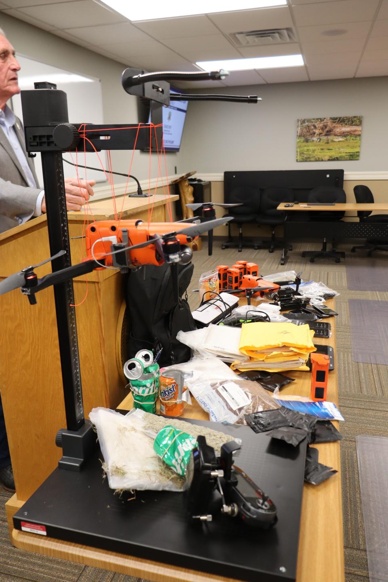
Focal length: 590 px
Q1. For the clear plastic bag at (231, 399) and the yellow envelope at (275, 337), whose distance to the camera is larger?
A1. the yellow envelope

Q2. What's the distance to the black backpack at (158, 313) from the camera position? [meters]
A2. 2.164 m

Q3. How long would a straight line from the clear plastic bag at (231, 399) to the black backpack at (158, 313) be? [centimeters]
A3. 47.1 cm

